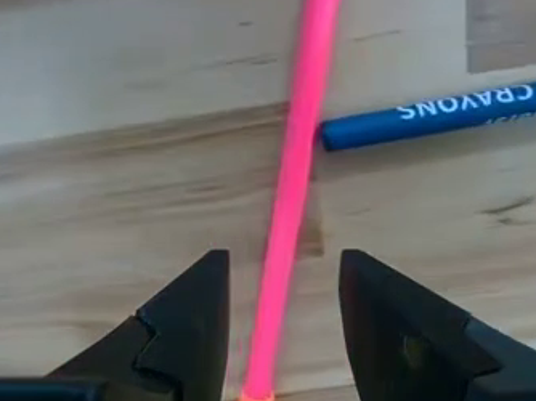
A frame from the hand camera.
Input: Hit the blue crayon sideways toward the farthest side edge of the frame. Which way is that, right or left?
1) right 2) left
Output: 2) left
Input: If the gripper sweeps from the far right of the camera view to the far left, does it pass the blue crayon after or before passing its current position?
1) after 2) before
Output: 2) before
